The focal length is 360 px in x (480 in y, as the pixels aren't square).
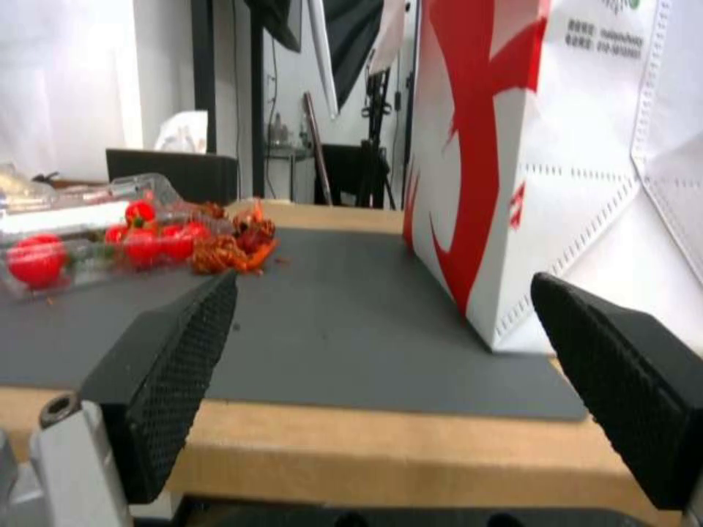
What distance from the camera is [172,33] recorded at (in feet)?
2.91

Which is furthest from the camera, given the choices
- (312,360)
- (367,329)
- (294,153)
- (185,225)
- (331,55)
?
(294,153)

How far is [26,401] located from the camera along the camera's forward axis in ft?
0.61

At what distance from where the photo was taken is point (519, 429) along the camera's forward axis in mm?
175

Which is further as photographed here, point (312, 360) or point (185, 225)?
point (185, 225)

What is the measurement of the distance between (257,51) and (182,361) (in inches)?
55.41

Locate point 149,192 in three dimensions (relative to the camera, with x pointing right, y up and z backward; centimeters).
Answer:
(-28.1, 7.3, -48.7)

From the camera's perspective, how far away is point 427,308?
0.994ft

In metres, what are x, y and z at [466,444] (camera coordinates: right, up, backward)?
(0.053, -0.064, -0.164)

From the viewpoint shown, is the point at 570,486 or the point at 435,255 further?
the point at 435,255

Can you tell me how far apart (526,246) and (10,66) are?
1057mm

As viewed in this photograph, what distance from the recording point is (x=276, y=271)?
1.227 feet

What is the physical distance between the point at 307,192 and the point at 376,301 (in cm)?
224.3

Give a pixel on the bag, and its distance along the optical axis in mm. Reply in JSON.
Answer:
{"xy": [542, 161], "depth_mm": 221}

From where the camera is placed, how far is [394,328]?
0.27 m

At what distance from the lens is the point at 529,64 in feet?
0.69

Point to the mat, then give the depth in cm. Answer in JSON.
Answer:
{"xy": [329, 343], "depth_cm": 24.2}

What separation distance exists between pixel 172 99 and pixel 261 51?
1.737ft

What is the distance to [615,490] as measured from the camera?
0.502 ft

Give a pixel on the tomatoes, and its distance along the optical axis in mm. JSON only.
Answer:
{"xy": [36, 261], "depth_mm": 282}
